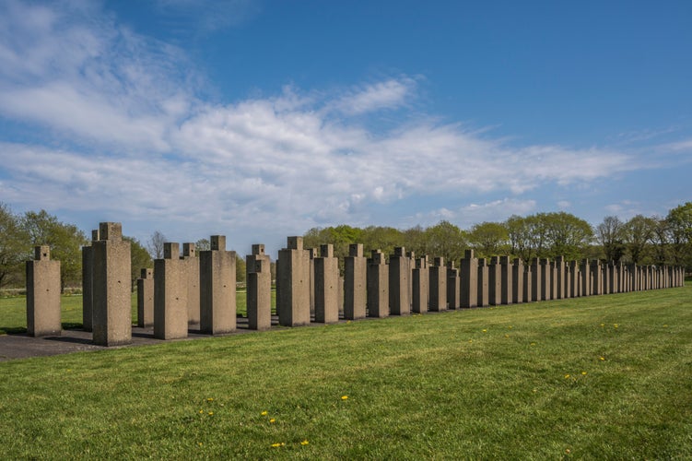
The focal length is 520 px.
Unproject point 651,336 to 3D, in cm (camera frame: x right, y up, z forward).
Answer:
(797, -275, 1356)

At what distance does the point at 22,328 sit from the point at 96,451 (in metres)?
14.3

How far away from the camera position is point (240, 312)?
948 inches

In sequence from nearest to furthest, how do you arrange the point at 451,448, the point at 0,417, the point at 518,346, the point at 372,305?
the point at 451,448, the point at 0,417, the point at 518,346, the point at 372,305

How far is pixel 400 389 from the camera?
7.82 meters

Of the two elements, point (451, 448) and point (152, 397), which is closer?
point (451, 448)

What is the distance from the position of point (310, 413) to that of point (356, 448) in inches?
52.1

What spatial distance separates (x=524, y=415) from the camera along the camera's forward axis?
659 cm

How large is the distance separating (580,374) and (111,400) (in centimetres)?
747

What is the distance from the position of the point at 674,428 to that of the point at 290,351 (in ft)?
23.9

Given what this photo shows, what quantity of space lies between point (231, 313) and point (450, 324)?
6.97 meters

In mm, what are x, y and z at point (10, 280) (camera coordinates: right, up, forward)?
(-33110, -4957, 51375)

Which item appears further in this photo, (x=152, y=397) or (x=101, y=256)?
(x=101, y=256)

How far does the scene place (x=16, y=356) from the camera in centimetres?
1220

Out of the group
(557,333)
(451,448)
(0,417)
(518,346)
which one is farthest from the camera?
(557,333)

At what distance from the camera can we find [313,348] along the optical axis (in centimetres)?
1173

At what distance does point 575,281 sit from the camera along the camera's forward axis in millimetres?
40000

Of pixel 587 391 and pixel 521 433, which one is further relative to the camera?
pixel 587 391

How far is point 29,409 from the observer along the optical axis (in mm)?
7227

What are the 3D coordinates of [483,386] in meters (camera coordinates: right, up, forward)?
(2.09, -2.38, 7.92)

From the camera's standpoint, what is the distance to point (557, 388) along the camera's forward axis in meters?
7.88

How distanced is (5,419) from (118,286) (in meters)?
6.85

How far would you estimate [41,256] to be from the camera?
628 inches
